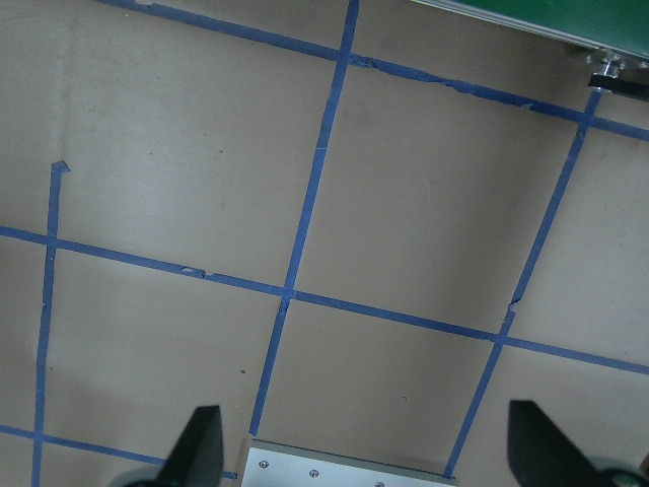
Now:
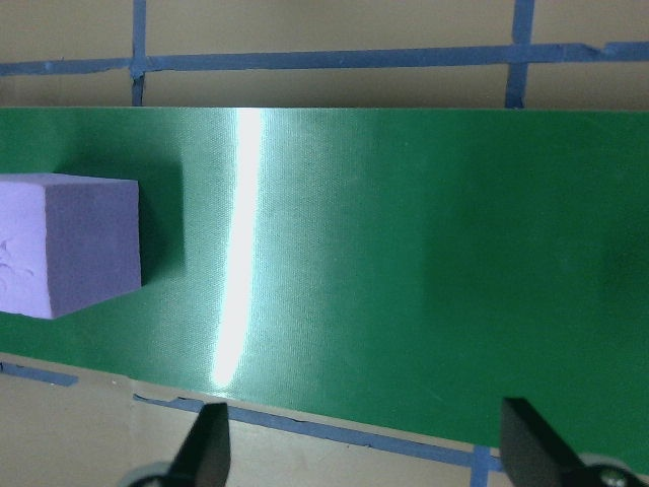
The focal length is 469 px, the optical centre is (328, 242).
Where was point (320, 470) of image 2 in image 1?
[228, 64]
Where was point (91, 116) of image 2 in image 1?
out of view
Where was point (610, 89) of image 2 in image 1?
out of view
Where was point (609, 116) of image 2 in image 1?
out of view
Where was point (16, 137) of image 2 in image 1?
out of view
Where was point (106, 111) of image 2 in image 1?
out of view
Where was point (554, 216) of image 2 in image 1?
out of view
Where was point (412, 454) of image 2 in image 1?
[298, 51]
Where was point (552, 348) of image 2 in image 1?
out of view
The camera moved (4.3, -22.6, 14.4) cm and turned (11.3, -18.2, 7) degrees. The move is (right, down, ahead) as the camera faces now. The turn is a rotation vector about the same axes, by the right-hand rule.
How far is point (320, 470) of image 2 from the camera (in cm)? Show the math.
In image 1: (228, 64)
Lens distortion: small
With the camera's turn undone = (228, 64) rotated by (-11.3, 18.2, -7) degrees = (366, 170)
Parallax in y = 170 − 470 = -300 px
Pixels from centre = 170 − 242 = -72 px
Depth = (focal length × move down − pixels from centre × move ahead) ÷ parallax = (469 × (-22.6) − (-72) × 14.4) ÷ (-300) = (-10599.4 − (-1036.8)) ÷ (-300) = -9562.6 ÷ (-300) = 31.9 cm
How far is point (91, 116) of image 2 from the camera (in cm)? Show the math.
In image 1: out of view, so can't triangulate
Depth ≈ 25.5 cm
